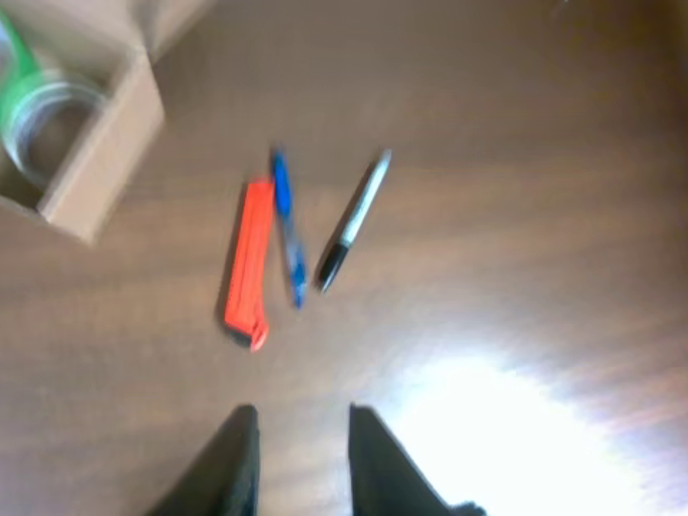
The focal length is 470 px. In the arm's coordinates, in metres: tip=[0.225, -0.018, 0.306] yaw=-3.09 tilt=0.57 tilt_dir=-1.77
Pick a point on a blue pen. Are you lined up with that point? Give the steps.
Blue pen: at (278, 166)
Going straight down, the gripper lands at: (249, 340)
Error right in the picture ~ 0.023 m
Error up in the picture ~ 0.155 m
Picture right, in the arm's axes = (cos(yaw), sin(yaw)) = (cos(-3.09), sin(-3.09)) = (-0.999, -0.052)
Picture up, in the arm's axes = (-sin(yaw), cos(yaw)) = (0.052, -0.999)
Move = error right * picture right + error up * picture up = 0.023 * (-0.999, -0.052) + 0.155 * (0.052, -0.999) = (-0.015, -0.156) m
New position = tip + move = (0.225, -0.018) + (-0.015, -0.156) = (0.210, -0.174) m
Length of the move = sqrt((-0.015)**2 + (-0.156)**2) = 0.157 m
Lined up (within 0.02 m)? 0.157 >= 0.02, so no
